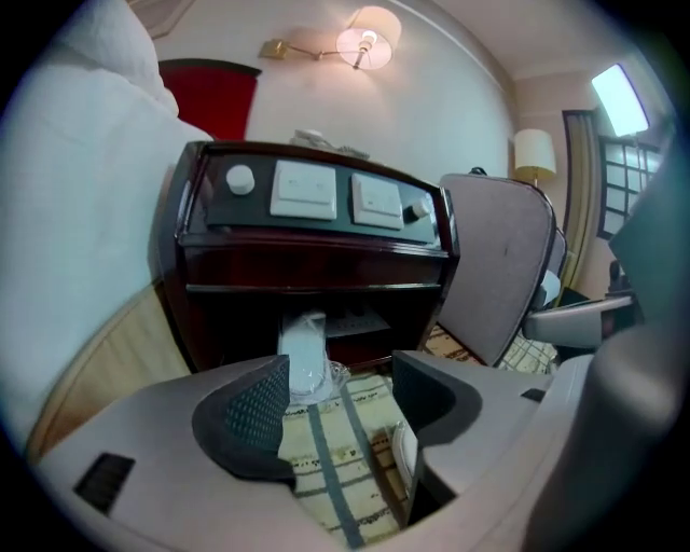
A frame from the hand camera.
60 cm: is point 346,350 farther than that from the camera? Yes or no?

no

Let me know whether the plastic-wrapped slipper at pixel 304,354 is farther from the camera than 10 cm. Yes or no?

yes

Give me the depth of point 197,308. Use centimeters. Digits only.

19.3

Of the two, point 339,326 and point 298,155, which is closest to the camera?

point 298,155

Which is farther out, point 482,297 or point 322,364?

point 482,297

